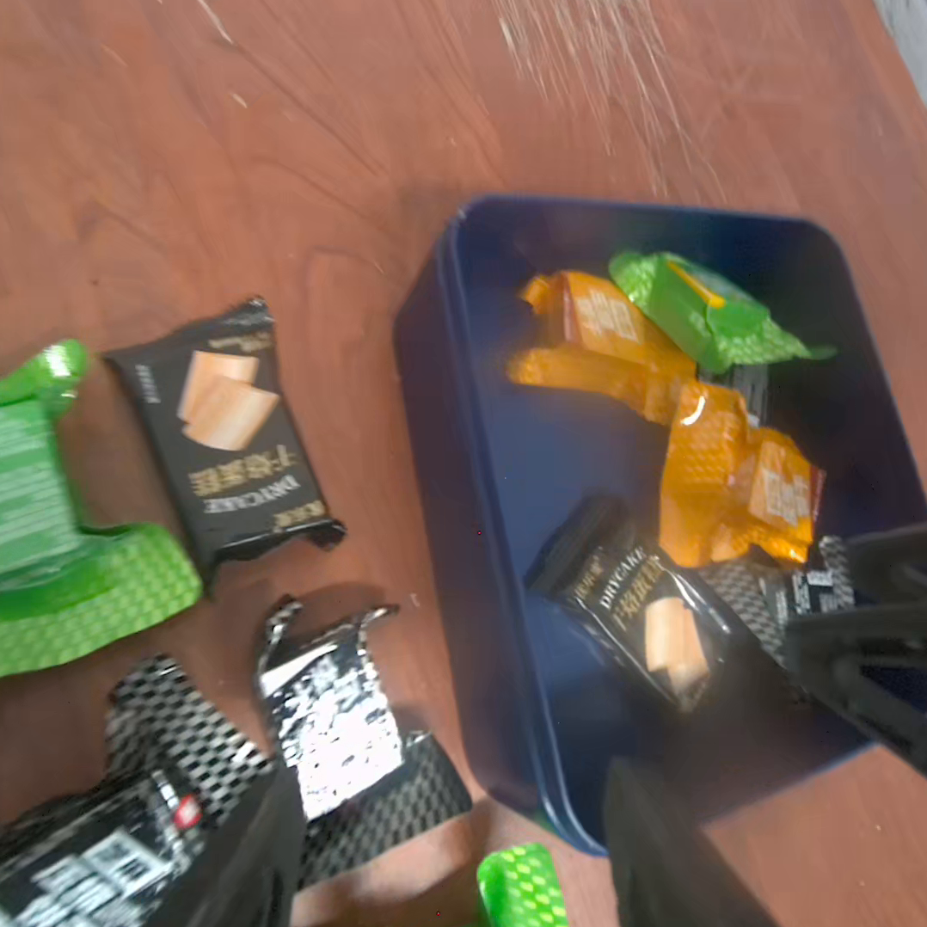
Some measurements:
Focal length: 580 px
| further back: the black packet at column 233, row 460 or the green packet at column 715, row 321 | the green packet |
| straight-line distance the black packet at column 233, row 460 to the green packet at column 715, row 321 | 183 mm |
| the green packet at column 715, row 321 real-world length | 77 mm |
